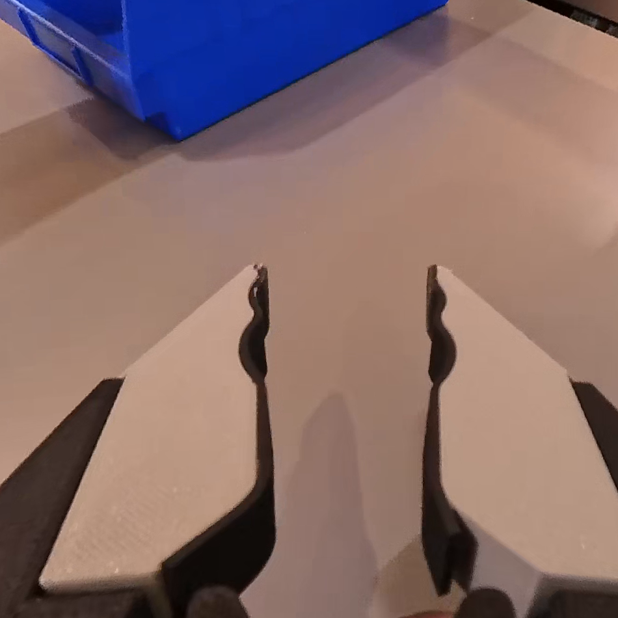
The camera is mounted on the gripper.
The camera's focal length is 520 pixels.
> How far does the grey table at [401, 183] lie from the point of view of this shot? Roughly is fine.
about 293 millimeters
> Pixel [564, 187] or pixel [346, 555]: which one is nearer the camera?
pixel [346, 555]
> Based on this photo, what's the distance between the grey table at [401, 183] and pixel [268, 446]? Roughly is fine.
about 239 millimeters
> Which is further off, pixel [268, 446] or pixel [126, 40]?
pixel [126, 40]
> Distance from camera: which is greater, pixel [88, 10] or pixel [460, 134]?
pixel [88, 10]
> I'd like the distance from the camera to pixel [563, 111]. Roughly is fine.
about 321 millimeters
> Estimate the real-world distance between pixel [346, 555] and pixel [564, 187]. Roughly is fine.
about 222 millimeters
